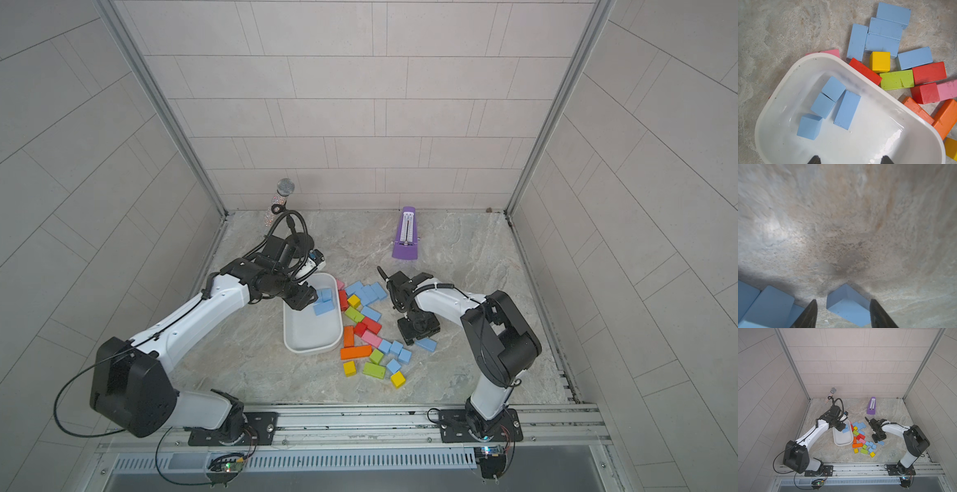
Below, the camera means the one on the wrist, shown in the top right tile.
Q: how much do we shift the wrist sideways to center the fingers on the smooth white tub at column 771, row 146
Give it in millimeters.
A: 112 millimeters to the left
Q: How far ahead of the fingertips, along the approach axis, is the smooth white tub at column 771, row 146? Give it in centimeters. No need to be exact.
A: 6 centimeters
